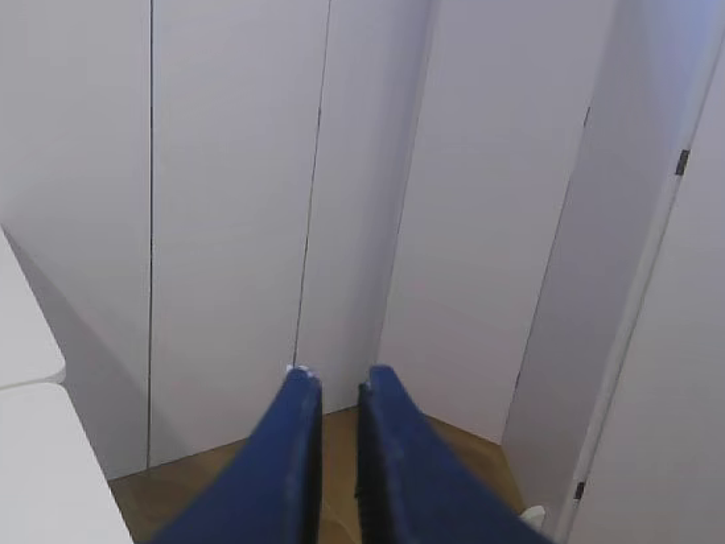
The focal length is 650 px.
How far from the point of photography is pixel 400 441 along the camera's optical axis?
0.09 meters

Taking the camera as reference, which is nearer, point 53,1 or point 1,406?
point 1,406

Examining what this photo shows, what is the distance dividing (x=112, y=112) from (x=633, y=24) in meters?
1.00

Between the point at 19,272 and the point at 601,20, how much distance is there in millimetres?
1183

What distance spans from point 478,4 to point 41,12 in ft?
2.92

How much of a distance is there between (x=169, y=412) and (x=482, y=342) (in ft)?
2.61

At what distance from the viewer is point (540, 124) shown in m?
1.44

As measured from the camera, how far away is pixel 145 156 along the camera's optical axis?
127.8 centimetres

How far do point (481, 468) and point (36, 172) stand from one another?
4.010ft

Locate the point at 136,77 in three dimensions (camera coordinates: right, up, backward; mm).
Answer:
(-426, 367, -1205)

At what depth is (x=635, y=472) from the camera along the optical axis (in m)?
1.23

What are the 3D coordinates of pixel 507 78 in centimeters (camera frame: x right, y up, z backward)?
(32.4, 43.2, -144.9)

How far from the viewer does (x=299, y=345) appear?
1.72m

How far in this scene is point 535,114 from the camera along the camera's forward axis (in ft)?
4.74

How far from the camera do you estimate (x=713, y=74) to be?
102.4cm

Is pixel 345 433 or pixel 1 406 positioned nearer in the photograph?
pixel 1 406

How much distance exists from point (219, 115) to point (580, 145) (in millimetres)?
775

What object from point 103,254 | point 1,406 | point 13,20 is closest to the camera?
point 1,406

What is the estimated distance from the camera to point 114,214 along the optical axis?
1.29m

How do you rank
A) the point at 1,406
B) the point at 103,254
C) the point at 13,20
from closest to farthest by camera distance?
the point at 1,406 → the point at 13,20 → the point at 103,254

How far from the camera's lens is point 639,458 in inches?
48.21

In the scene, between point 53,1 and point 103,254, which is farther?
point 103,254

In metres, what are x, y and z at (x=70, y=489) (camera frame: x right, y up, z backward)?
(-0.266, -0.198, -0.594)
